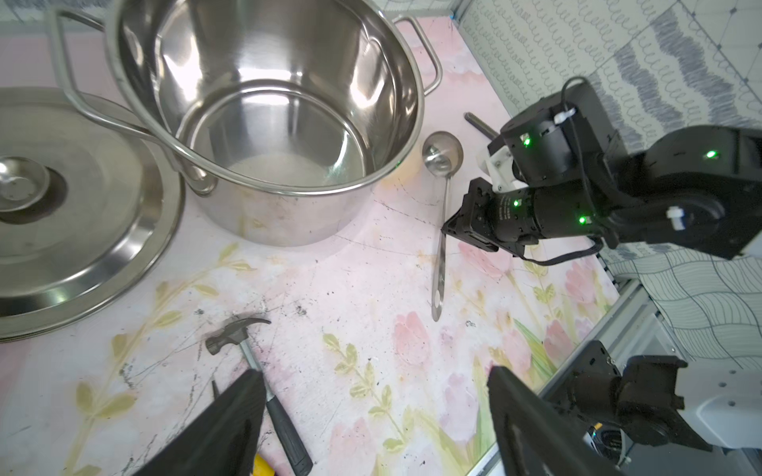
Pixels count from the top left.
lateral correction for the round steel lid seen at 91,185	Left
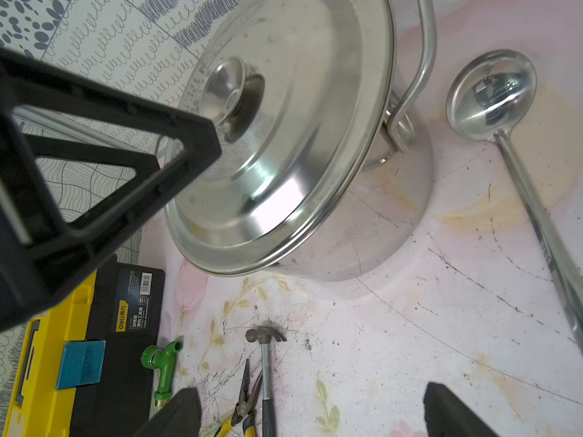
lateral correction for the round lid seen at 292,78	Left
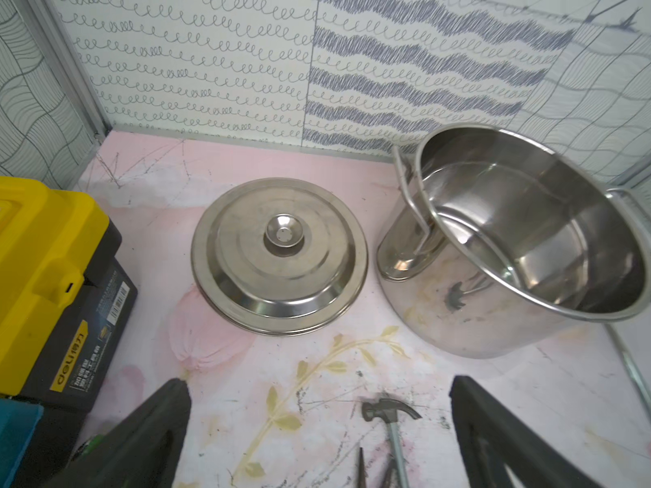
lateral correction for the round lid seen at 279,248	Left
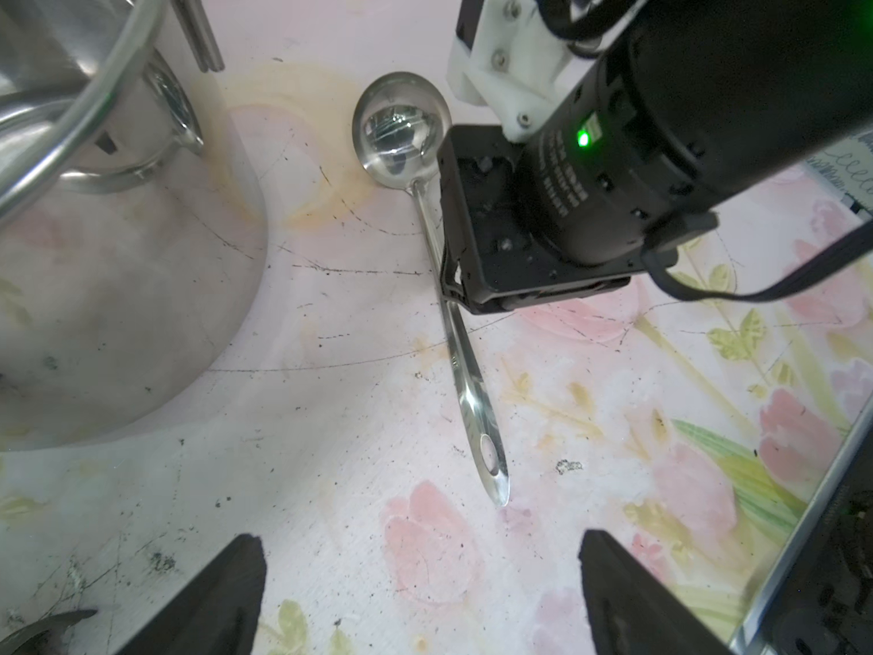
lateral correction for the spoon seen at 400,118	Left
